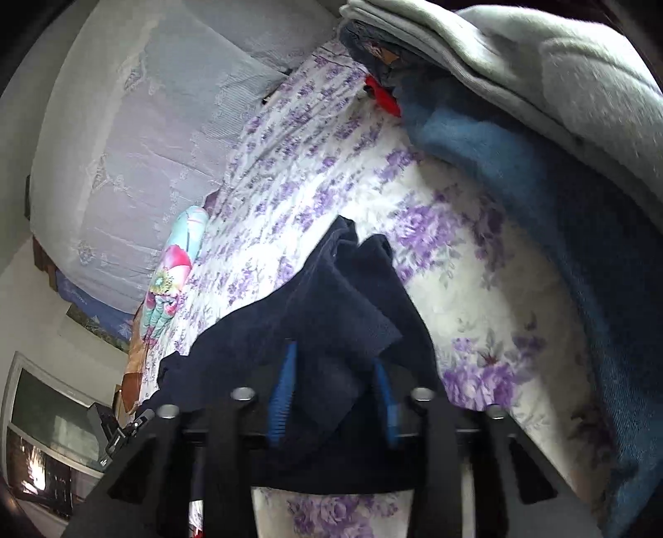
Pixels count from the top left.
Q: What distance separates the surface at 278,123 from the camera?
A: 22.2 in.
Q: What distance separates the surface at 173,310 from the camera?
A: 25.7 in.
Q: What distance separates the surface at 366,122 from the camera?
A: 11.5 in.
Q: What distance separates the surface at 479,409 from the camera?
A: 3.0 in.
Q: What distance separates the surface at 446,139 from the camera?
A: 4.5 in.
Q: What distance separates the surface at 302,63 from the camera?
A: 20.1 in.
